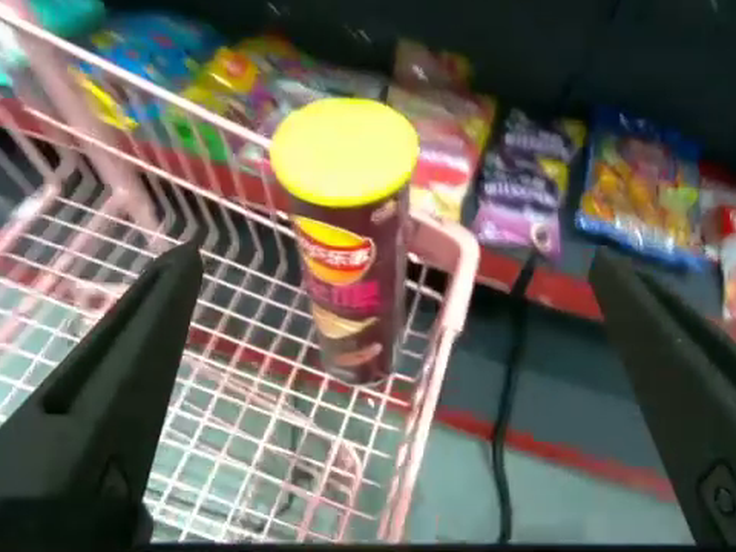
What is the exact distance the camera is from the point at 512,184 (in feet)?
2.141

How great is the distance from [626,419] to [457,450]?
1.090ft

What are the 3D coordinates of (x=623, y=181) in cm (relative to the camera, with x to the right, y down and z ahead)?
(33.2, -12.2, 65.5)

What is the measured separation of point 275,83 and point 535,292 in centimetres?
43.3

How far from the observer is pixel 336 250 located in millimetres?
255

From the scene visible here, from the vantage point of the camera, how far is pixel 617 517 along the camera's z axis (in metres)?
0.968

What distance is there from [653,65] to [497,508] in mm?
783

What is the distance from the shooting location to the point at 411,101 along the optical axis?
0.698 m

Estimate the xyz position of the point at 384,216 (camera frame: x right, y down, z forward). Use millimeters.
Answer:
(7, -28, 241)

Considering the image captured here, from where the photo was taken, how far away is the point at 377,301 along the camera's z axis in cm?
29.9

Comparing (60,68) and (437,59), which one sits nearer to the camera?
(60,68)

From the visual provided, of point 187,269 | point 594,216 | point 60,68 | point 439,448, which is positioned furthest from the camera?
point 439,448

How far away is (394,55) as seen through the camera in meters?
0.757

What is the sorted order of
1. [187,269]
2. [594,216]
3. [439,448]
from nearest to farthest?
[187,269] → [594,216] → [439,448]

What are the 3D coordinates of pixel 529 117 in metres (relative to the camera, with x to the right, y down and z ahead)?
(0.236, -0.231, 0.737)

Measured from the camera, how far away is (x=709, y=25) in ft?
2.034

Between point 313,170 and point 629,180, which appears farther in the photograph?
point 629,180

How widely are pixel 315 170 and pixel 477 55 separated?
1.939ft

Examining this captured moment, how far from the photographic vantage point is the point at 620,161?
673mm

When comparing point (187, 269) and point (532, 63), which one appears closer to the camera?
point (187, 269)

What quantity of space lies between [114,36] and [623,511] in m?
1.209

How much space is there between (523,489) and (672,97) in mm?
724

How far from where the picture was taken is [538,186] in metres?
0.659
